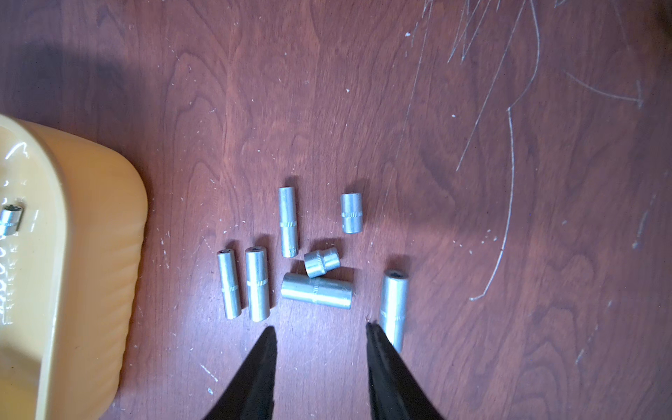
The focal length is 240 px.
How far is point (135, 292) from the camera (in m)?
0.196
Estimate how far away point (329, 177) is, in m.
0.161
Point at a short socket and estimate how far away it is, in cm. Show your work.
Location: (320, 261)
Edge pixels: (305, 266), (338, 257)
Size in the image = √((338 - 305)² + (266 - 257)²) = 34 px
True size ≈ 2.2 cm
Distance = focal length × true size / size in the image = 240 × 2.2 / 34 = 15.5 cm
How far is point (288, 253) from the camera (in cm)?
16.1
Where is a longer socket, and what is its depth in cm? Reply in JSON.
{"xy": [285, 193], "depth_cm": 15.7}
